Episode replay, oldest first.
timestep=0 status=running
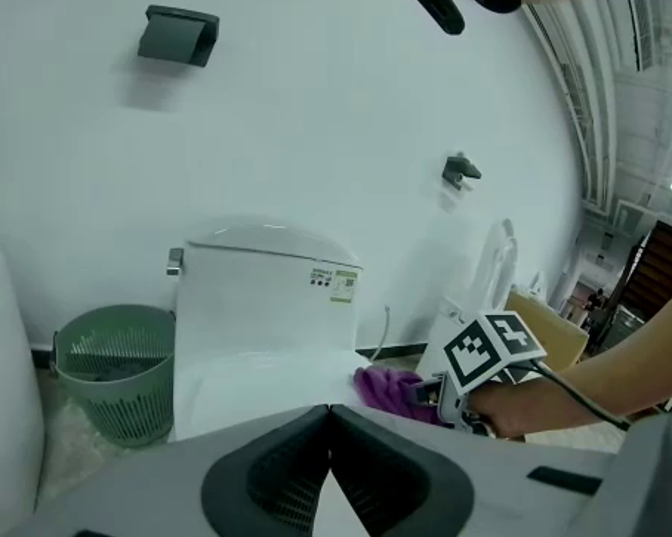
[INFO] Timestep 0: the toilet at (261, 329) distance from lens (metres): 0.418
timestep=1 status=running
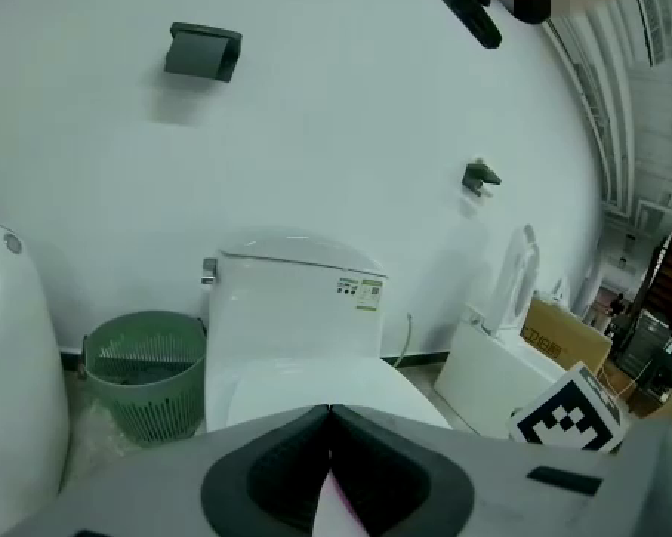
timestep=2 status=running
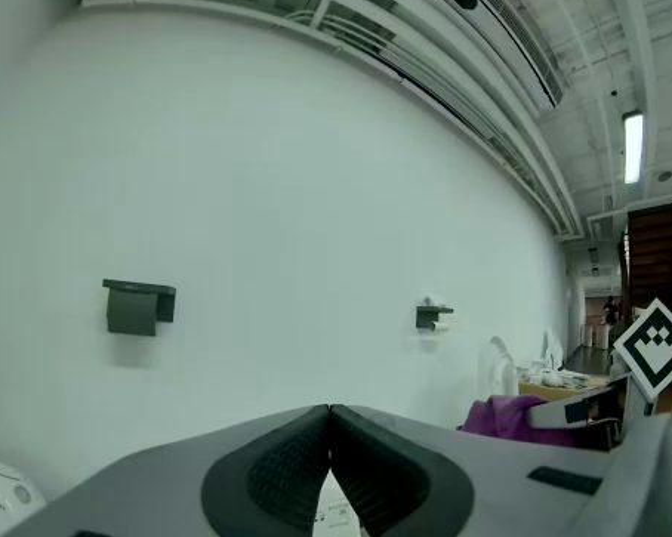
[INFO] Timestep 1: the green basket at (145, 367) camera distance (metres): 0.586
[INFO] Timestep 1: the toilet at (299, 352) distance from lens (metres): 0.452
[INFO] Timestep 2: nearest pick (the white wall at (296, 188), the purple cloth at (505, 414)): purple cloth
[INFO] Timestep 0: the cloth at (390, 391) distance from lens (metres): 0.312
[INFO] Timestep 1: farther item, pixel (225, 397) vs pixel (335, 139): pixel (335, 139)
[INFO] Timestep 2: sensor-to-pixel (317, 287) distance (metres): 0.817
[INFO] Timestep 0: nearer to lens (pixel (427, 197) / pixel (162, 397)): pixel (162, 397)
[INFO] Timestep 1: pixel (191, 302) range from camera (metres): 0.653
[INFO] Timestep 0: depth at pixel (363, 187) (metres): 0.819
